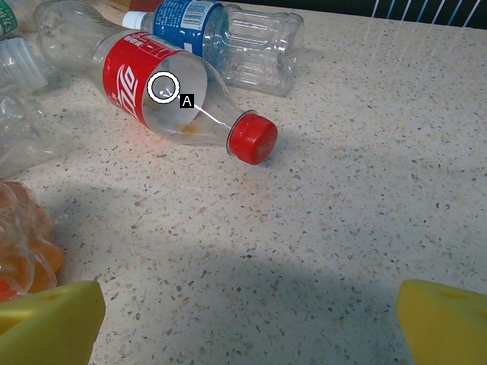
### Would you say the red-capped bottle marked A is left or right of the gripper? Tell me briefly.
Left!

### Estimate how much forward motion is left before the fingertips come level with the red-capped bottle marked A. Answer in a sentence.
It's 12.8 cm.

